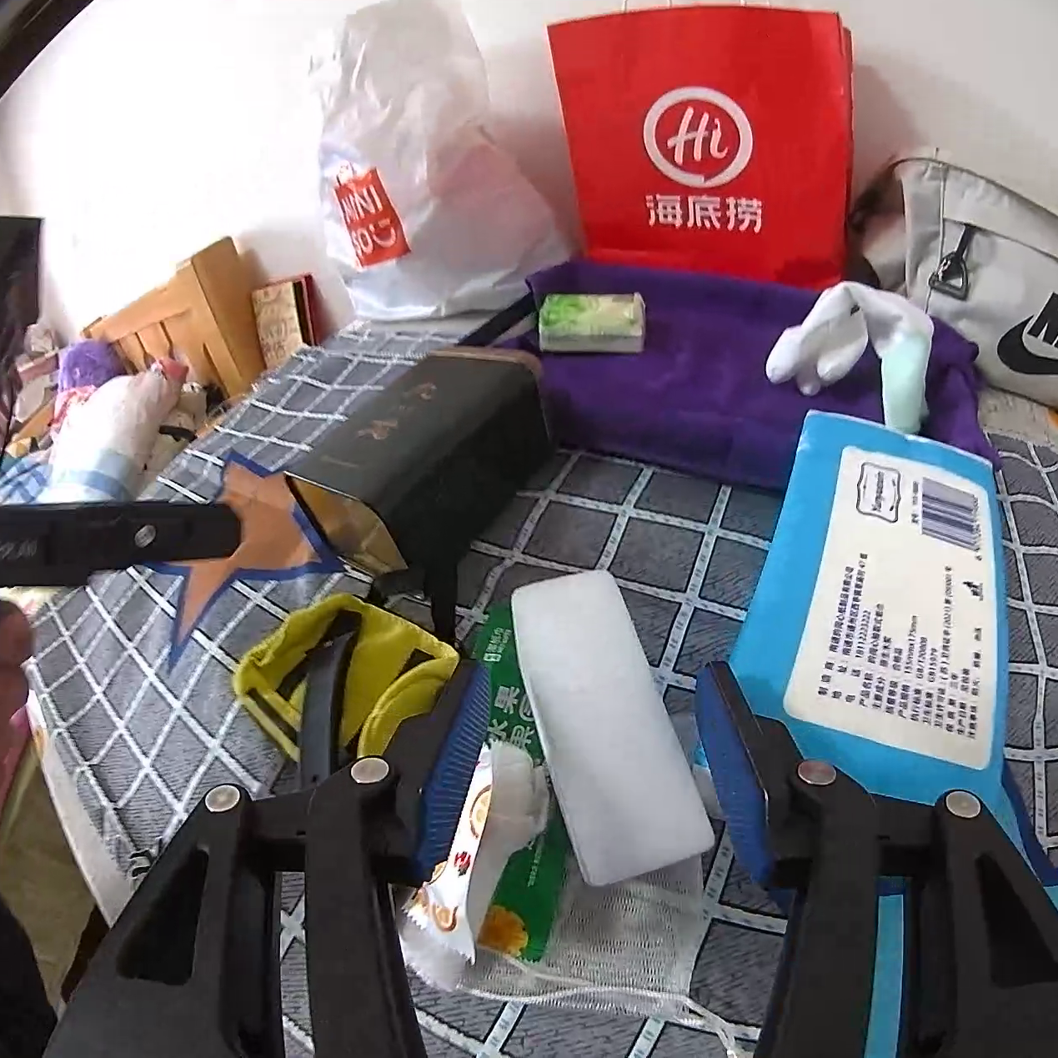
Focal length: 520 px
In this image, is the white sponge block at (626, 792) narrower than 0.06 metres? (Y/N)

Y

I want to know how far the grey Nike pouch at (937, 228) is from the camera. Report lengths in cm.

27.2 centimetres

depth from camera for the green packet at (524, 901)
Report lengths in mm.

131 millimetres

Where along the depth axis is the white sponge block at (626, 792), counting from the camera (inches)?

4.1 inches

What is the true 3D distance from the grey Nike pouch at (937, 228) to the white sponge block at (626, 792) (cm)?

42.5 centimetres

